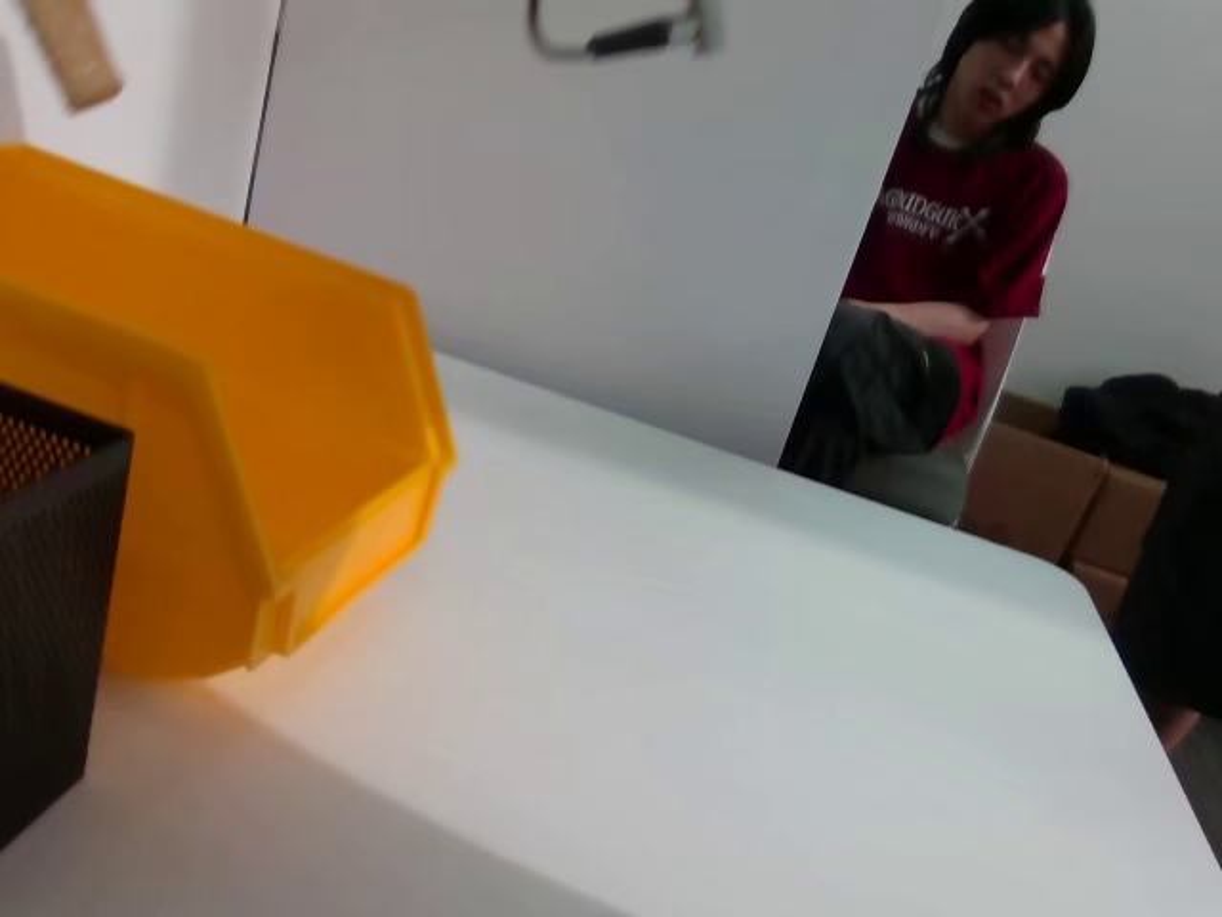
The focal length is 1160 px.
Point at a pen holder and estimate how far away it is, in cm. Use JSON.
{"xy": [48, 614], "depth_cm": 28.8}
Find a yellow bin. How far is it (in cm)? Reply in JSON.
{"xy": [230, 438], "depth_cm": 33.4}
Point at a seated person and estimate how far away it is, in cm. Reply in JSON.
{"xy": [946, 287], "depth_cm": 221.8}
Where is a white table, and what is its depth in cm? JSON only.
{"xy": [764, 705], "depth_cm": 48.5}
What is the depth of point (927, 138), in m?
2.184
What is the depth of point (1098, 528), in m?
2.536
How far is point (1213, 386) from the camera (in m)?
2.742
